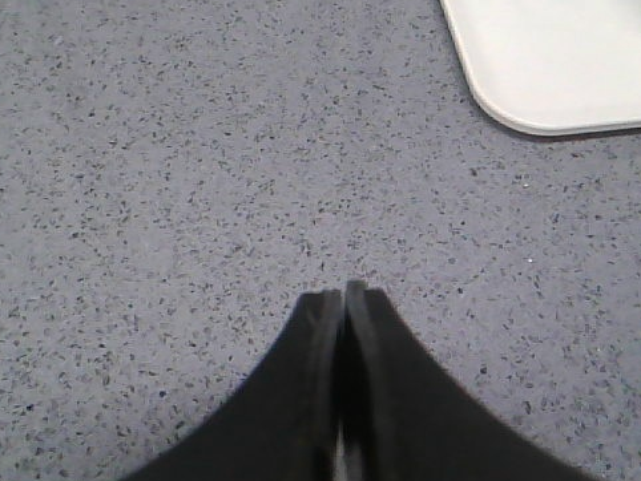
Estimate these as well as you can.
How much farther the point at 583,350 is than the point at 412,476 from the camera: 190 mm.
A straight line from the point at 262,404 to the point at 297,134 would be 232 mm long.
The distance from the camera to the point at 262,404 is 81 mm.
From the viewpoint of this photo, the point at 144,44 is 327 mm away.
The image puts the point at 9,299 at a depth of 262 mm.
